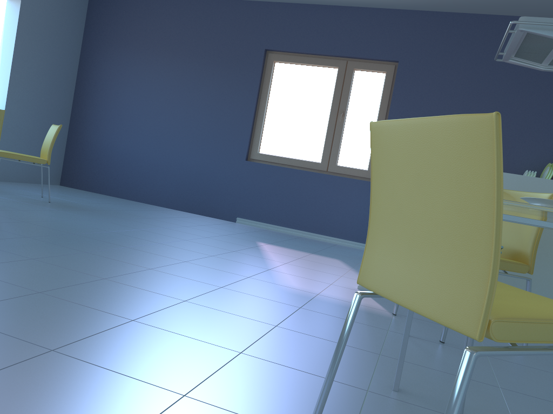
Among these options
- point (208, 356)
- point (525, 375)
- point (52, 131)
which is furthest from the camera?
point (52, 131)

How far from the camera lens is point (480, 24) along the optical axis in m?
4.66

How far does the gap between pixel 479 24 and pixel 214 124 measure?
2.95 metres

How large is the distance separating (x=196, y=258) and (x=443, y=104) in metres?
3.16

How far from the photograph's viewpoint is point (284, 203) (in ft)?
17.3

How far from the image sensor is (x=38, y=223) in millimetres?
3082

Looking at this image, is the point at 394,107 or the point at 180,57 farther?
the point at 180,57

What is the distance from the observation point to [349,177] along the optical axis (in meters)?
5.11

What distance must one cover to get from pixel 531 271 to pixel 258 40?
4.14 m

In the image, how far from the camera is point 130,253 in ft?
8.70

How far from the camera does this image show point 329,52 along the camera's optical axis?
16.8ft

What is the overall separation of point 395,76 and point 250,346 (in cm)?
411

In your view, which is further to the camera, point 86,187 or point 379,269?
point 86,187

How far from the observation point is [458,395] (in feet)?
2.58

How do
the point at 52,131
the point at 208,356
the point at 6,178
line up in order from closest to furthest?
the point at 208,356 → the point at 52,131 → the point at 6,178

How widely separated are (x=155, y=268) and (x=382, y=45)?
3.66 meters

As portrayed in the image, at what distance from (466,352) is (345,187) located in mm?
4301

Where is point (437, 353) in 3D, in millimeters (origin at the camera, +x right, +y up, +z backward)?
(608, -555, -1806)

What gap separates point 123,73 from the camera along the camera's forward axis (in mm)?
5897

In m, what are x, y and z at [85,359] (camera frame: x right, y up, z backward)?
(-0.48, -0.39, -1.22)

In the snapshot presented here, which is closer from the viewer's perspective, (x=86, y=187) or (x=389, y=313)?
(x=389, y=313)

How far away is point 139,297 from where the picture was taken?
1.84 metres

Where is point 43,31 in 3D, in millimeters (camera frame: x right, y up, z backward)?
(-2678, 2020, -5503)
